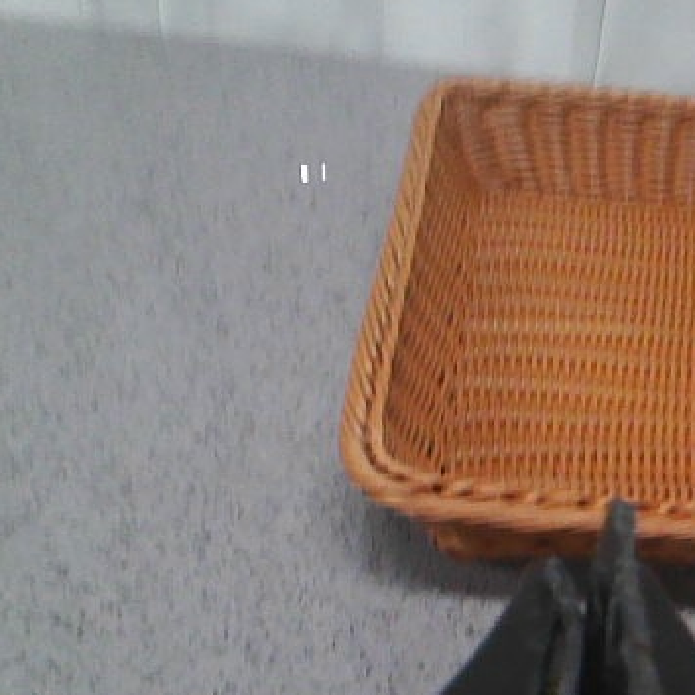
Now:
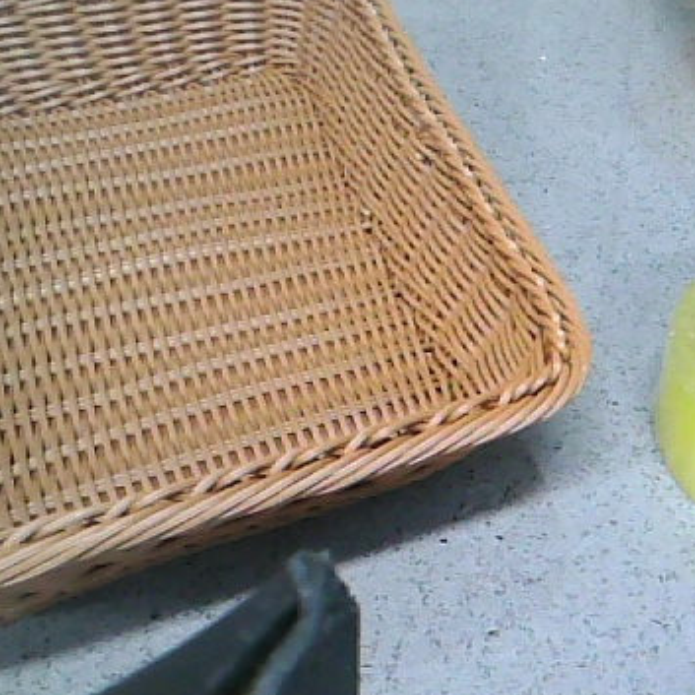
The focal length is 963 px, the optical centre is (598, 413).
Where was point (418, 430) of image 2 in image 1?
out of view
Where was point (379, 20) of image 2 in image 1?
out of view
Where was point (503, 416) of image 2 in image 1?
out of view
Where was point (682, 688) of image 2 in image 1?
out of view
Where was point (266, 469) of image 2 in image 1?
out of view
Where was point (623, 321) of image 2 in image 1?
out of view
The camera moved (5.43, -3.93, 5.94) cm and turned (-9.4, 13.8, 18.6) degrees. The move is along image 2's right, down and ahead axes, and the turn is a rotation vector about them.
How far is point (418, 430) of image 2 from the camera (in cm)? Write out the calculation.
In image 1: out of view, so can't triangulate
Depth by eye ≈ 29.2 cm
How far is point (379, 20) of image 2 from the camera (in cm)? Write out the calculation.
In image 1: out of view, so can't triangulate
Depth by eye ≈ 44.1 cm
